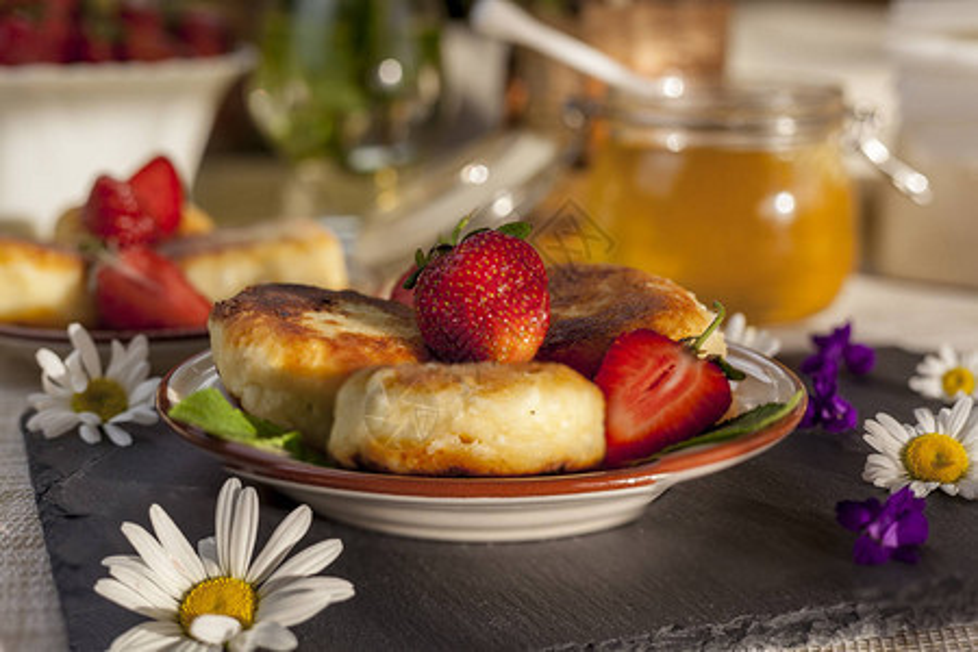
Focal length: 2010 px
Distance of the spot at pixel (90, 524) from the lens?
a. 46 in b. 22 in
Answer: b.
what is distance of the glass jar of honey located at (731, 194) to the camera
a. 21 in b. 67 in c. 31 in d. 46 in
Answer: c.
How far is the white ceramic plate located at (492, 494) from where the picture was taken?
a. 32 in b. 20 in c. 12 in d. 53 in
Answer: b.
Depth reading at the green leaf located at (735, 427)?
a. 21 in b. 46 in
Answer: a.
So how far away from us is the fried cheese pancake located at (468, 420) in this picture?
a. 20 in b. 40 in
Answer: a.
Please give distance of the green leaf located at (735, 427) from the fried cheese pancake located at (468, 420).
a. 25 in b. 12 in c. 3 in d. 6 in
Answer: c.
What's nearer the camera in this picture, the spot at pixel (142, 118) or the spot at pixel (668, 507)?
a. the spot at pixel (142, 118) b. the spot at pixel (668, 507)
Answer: b.
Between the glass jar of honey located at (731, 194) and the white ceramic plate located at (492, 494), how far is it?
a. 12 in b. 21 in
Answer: a.
